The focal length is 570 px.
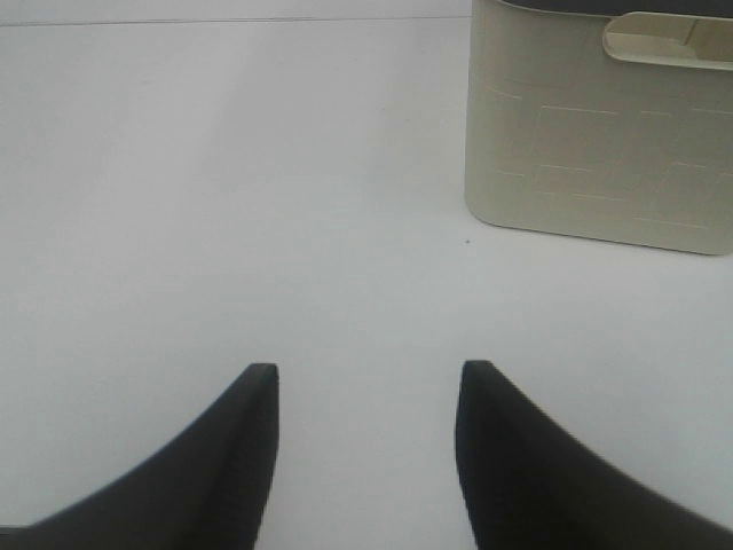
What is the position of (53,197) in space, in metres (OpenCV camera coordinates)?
(-0.270, -0.050, 0.497)

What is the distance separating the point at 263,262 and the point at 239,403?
14.07 inches

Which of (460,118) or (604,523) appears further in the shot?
(460,118)

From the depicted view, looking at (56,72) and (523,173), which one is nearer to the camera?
(523,173)

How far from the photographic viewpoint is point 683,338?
0.399m

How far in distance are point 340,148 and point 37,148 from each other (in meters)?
0.282

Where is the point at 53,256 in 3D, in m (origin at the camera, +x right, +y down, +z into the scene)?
(-0.247, 0.001, 0.456)

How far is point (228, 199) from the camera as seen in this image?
49.2 cm

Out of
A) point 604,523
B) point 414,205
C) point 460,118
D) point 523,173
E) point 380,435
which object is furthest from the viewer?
point 460,118

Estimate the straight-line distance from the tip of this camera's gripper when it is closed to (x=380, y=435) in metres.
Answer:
0.252

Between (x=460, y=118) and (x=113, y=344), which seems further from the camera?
(x=460, y=118)

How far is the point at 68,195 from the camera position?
0.498m

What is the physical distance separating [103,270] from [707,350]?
44.0 cm

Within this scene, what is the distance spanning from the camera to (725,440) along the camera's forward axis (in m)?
0.354

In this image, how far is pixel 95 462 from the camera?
0.352m

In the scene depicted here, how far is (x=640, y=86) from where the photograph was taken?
1.097 feet

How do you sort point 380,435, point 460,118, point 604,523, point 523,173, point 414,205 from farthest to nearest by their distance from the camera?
point 460,118 → point 414,205 → point 523,173 → point 380,435 → point 604,523

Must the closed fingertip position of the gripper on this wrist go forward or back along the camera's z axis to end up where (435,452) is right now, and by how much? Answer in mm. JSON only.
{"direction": "forward", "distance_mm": 232}

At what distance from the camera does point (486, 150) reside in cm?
40.8

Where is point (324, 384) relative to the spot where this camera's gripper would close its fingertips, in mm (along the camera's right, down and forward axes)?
(-28, 55, 261)

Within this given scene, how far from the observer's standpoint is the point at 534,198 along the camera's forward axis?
1.412 ft

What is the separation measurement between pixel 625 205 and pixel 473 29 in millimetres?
171

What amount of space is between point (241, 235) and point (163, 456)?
15.52 inches

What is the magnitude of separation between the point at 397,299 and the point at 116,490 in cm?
35.6

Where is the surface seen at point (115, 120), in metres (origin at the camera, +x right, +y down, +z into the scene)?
(-0.246, -0.131, 0.564)

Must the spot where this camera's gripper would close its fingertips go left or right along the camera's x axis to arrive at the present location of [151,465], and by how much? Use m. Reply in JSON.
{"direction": "left", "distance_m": 0.030}

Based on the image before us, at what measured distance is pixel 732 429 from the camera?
35.8 cm
